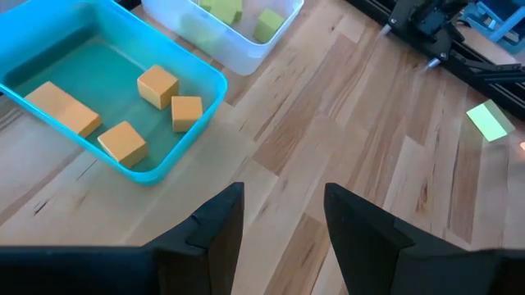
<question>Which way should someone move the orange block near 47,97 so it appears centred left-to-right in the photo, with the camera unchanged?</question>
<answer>right</answer>
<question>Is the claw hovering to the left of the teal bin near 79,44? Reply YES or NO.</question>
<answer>NO.</answer>
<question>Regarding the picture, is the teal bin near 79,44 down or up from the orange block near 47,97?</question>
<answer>up</answer>
